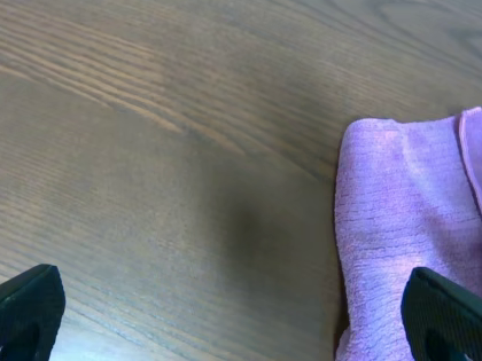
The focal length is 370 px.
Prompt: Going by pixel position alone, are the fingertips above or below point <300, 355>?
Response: Above.

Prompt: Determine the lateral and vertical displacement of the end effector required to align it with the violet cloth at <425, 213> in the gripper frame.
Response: 18.6 cm right, 13.3 cm down.

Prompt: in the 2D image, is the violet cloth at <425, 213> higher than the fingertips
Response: Yes.

